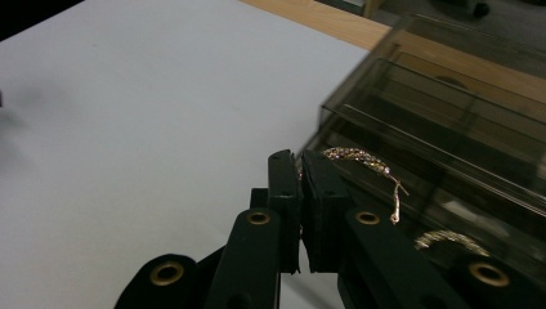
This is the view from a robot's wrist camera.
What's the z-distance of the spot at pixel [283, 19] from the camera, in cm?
roughly 41 centimetres
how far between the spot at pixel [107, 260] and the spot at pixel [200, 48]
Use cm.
roughly 28 centimetres
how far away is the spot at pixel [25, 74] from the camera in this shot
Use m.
roughly 0.37 metres
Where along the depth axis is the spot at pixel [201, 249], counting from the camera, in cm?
roughly 23 centimetres
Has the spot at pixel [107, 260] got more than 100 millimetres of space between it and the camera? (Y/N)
Y
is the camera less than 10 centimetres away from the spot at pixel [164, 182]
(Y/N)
N
